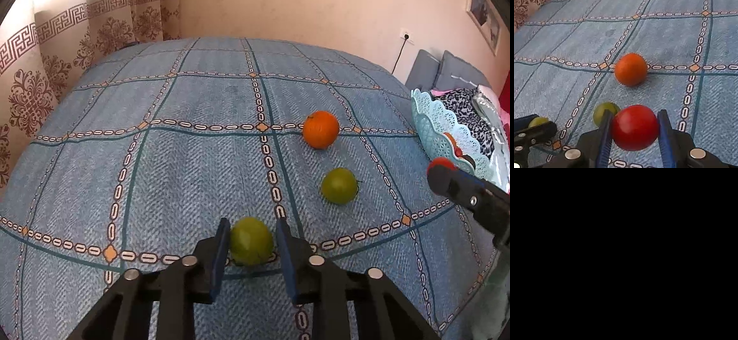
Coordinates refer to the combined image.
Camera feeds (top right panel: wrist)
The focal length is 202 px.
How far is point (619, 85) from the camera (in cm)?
24.9
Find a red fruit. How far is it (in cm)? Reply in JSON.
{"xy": [634, 127], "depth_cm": 10.6}
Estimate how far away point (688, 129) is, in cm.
17.8
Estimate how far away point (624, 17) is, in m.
0.377
